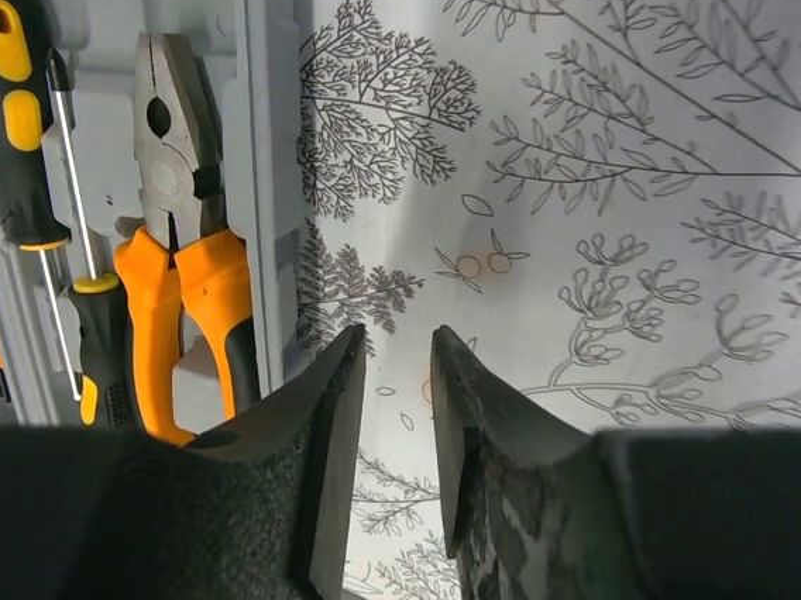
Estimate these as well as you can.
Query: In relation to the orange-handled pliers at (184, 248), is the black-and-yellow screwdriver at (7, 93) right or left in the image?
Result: Left.
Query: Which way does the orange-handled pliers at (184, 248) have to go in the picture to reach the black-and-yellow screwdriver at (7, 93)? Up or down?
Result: Up.
